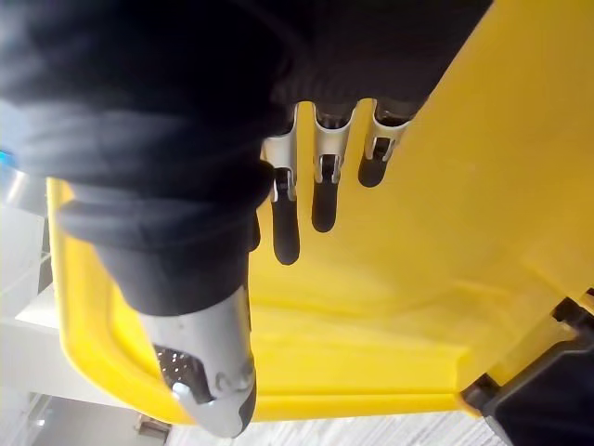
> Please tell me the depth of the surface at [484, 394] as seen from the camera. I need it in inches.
About 10.9 inches
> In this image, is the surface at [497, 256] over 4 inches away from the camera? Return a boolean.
True
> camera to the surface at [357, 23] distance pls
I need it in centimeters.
About 5.2 centimeters
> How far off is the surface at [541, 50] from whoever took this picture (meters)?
About 0.155 meters
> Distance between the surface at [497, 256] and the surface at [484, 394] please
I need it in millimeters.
About 154 millimeters
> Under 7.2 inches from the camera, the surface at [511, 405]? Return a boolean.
False
